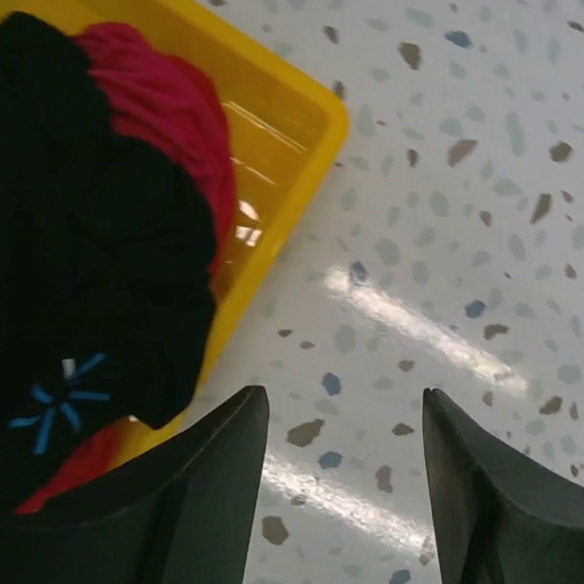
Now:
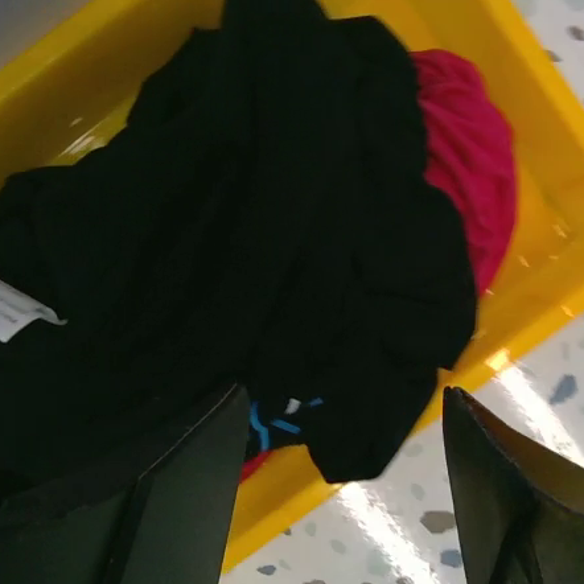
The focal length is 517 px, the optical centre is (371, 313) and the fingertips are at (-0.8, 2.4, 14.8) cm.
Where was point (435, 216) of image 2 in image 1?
[137, 160]
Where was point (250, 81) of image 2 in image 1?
out of view
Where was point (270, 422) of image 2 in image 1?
[67, 396]
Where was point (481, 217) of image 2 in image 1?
[188, 150]
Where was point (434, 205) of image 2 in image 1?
[136, 153]
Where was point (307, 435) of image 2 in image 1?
[124, 400]
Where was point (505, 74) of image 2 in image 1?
[165, 26]
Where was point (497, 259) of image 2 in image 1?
[226, 182]
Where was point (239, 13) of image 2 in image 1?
out of view
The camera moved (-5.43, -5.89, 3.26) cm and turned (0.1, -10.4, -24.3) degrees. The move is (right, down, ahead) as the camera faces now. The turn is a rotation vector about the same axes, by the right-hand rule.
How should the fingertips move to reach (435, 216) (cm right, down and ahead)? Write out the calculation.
Match in image 1: (137, 160)
Lens distortion: small
Without the rotation = (137, 160) rotated by (-0.1, 10.4, 24.3) degrees = (317, 109)
Shift in x = 317 - 435 = -118 px
Pixels from centre = 317 - 371 = -54 px
Depth = (focal length * move right - pixels from centre * move ahead) / shift = (517 * (-5.43) - (-54) * 3.26) / (-118) = (-2807.31 - (-176.04)) / (-118) = -2631.27 / (-118) = 22.3 cm
Right of the camera = (x - centre x) * depth / focal length = (435 - 371) * 22.3 / 517 = 2.8 cm
Down from the camera = (y - centre y) * depth / focal length = (216 - 313) * 22.3 / 517 = -4.2 cm
Offset = (right, down, depth) - fingertips = (2.8, -4.2, 22.3) - (-0.8, 2.4, 14.8) = (3.6, -6.6, 7.5) cm
Between the fingers? no
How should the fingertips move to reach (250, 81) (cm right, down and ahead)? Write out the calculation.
Match in image 1: out of view, so can't triangulate
Depth: about 19.6 cm
Right of the camera: about -4.7 cm
Down from the camera: about -8.9 cm
Offset = (right, down, depth) - fingertips = (-4.7, -8.9, 19.6) - (-0.8, 2.4, 14.8) = (-3.9, -11.3, 4.8) cm
Between the fingers? no
